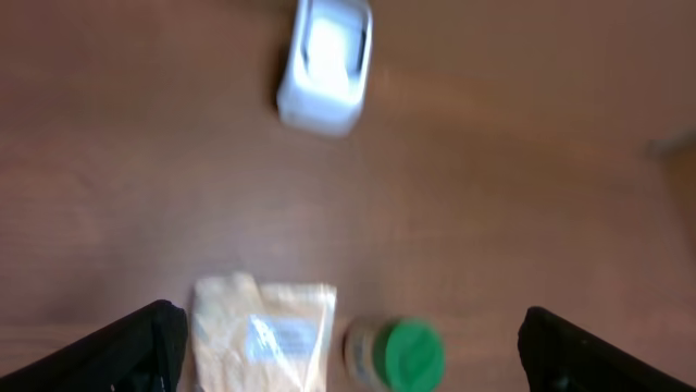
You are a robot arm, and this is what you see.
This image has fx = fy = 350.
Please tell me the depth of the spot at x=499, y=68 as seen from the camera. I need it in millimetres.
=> Roughly 574 millimetres
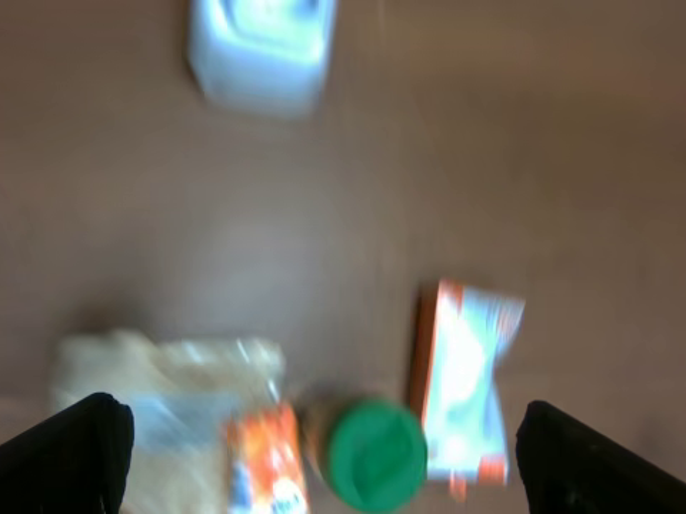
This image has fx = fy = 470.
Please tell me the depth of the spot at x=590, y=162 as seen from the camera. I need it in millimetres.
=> Roughly 482 millimetres
